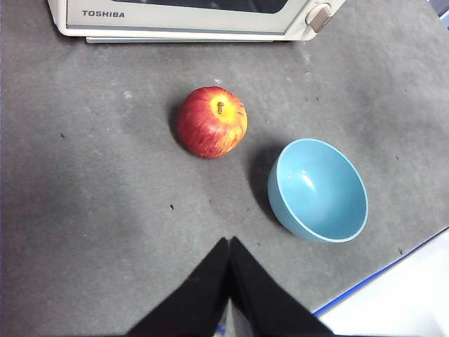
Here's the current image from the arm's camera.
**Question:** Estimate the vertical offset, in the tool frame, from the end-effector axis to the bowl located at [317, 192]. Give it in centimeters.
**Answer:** down 10.1 cm

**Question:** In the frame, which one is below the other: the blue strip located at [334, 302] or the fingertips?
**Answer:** the blue strip located at [334, 302]

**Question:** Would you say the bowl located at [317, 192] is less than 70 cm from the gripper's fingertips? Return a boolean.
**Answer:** true

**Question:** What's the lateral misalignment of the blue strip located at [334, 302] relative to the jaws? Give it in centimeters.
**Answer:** right 11.7 cm

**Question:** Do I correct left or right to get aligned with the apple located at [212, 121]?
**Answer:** left

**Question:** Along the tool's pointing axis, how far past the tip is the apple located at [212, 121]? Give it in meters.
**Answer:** 0.211 m

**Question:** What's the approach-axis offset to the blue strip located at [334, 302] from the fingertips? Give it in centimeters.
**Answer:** 18.2 cm

